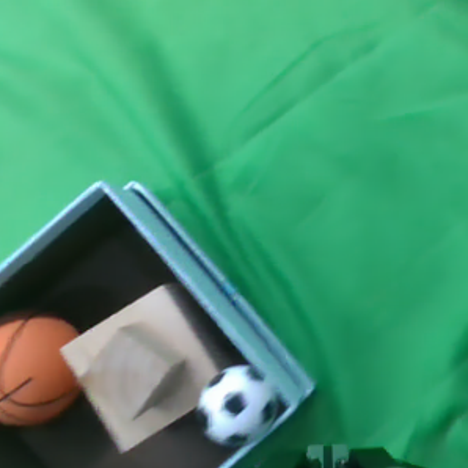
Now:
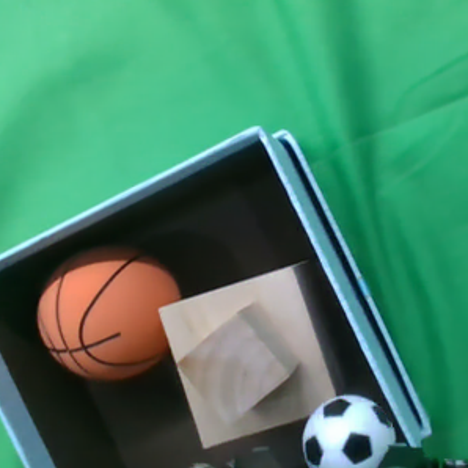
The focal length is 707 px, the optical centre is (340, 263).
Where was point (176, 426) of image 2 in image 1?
[106, 449]
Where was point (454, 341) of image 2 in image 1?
[319, 314]
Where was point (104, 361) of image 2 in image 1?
[26, 404]
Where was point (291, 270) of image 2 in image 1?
[162, 289]
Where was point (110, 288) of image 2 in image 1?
[16, 343]
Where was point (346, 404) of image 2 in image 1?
[223, 374]
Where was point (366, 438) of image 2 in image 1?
[240, 394]
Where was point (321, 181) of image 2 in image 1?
[177, 215]
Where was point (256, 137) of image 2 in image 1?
[101, 190]
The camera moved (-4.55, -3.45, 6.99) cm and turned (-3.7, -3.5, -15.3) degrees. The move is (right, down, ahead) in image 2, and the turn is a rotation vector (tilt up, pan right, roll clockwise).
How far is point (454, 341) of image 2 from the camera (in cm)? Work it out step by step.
Same point in image 1: (319, 314)
Lens distortion: small
With the camera's turn undone = (319, 314) rotated by (3.7, 3.5, 15.3) degrees = (355, 267)
Parallax in x = 355 - 454 = -99 px
Pixels from centre = 355 - 340 = 15 px
Depth = (focal length · move right - pixels from centre · move ahead) / parallax = (707 · (-4.55) - 15 · 6.99) / (-99) = (-3216.85 - 104.85) / (-99) = -3321.7 / (-99) = 33.6 cm
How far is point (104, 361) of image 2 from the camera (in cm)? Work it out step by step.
Same point in image 1: (26, 404)
Lens distortion: small
With the camera's turn undone = (26, 404) rotated by (3.7, 3.5, 15.3) degrees = (59, 276)
Parallax in y = 276 - 361 = -85 px
Pixels from centre = 276 - 263 = 13 px
Depth = (focal length · move down - pixels from centre · move ahead) / parallax = (707 · (-3.45) - 13 · 6.99) / (-85) = (-2439.15 - 90.87) / (-85) = -2530.02 / (-85) = 29.8 cm
